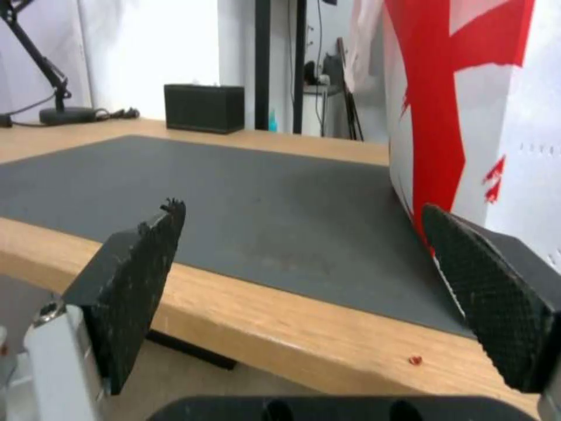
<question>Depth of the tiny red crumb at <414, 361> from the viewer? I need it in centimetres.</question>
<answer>about 19.8 cm</answer>
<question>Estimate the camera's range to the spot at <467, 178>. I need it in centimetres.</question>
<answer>about 20.5 cm</answer>
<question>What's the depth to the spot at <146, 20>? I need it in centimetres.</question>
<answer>about 93.2 cm</answer>
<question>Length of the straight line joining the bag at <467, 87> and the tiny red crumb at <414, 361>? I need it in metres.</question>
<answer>about 0.147 m</answer>
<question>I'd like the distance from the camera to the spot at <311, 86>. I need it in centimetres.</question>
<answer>about 197.0 cm</answer>
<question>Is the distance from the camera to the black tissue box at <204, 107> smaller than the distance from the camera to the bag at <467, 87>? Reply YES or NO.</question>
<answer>NO</answer>
